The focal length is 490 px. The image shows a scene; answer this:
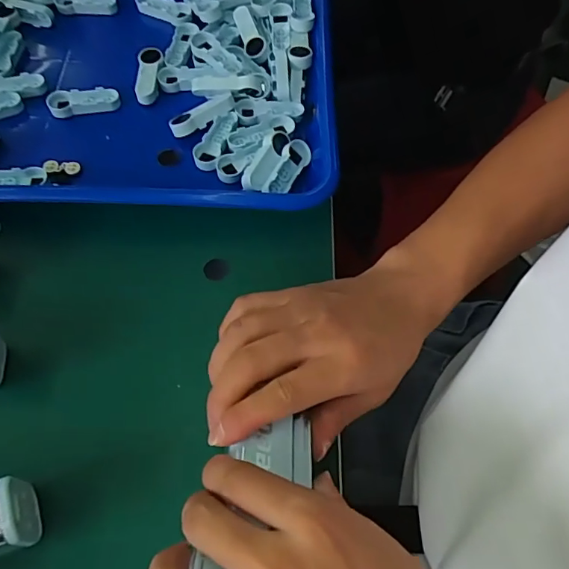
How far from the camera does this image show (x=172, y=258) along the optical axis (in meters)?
0.320

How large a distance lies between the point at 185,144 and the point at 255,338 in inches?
6.83

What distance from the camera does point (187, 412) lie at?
27.6 centimetres

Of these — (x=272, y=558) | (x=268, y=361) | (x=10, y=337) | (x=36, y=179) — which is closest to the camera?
(x=272, y=558)

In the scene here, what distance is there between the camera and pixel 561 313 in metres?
0.241

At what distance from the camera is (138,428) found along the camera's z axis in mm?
270

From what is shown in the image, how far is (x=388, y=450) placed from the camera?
0.328 metres

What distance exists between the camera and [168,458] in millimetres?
264

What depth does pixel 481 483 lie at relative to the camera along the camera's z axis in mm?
252

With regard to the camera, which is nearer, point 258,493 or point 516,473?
point 258,493

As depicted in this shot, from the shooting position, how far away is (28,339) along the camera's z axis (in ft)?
0.960

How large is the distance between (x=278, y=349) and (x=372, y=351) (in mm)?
47

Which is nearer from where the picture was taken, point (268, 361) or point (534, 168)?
point (268, 361)

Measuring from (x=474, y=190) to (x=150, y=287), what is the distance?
0.691ft

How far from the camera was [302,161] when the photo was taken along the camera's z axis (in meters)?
0.345

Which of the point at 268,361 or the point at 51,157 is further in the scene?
the point at 51,157

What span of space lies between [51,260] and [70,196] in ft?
0.146

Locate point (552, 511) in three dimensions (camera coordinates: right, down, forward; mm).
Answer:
(122, 104, 226)

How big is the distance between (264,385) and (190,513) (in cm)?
6.5

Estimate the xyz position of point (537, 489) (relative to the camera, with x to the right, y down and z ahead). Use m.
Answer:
(0.119, 0.097, 0.234)

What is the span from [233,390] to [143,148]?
0.665 ft

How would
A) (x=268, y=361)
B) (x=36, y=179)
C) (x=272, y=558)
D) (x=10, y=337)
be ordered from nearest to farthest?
(x=272, y=558) < (x=268, y=361) < (x=10, y=337) < (x=36, y=179)

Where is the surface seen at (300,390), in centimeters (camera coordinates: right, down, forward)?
(0.7, 4.9, 23.0)
